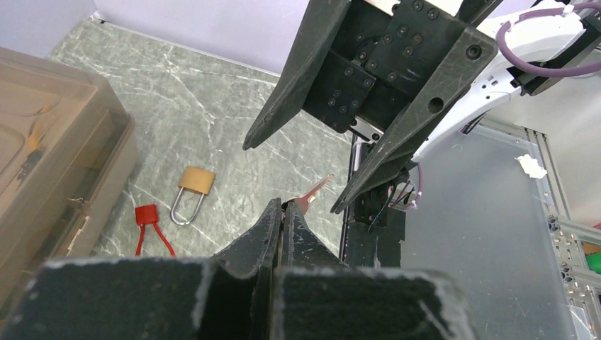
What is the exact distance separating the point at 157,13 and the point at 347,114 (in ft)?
2.410

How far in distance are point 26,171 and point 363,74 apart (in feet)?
1.256

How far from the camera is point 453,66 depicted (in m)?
0.166

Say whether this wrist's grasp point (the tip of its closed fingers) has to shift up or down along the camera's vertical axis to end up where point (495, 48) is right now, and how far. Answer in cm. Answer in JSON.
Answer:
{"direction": "up", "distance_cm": 8.3}

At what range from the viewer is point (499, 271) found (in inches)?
25.27

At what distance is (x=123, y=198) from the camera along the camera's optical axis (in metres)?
0.549

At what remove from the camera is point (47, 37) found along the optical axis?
654 mm

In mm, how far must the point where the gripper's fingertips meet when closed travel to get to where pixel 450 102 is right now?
108

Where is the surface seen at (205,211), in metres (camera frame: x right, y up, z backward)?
(-0.176, -0.074, -0.570)

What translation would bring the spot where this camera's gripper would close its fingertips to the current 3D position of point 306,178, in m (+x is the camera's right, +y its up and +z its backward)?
(0.021, 0.004, -0.505)

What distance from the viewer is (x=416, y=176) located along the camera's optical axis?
28.19 inches

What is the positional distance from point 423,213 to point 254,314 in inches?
26.74

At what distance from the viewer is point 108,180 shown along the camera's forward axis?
46.4 centimetres

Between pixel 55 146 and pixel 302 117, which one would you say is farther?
pixel 302 117

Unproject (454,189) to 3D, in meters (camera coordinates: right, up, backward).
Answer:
(0.368, -0.042, -0.724)

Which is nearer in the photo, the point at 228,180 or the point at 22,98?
the point at 22,98

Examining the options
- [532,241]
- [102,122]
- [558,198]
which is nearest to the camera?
[102,122]

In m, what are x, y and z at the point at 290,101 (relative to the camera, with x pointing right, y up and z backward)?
(-0.005, 0.043, -0.186)

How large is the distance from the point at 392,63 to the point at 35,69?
462 millimetres

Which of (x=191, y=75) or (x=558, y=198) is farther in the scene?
(x=558, y=198)

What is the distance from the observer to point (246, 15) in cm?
70.5

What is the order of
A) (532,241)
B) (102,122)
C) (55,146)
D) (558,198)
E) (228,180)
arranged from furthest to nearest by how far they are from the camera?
(558,198)
(532,241)
(228,180)
(102,122)
(55,146)

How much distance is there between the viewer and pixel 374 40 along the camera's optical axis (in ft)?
0.657

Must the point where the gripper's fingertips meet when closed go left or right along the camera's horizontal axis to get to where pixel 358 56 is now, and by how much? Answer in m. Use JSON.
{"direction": "right", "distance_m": 0.046}

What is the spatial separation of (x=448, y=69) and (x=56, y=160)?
1.443ft

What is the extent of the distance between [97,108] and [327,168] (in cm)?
43.5

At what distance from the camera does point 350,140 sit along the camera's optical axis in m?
0.730
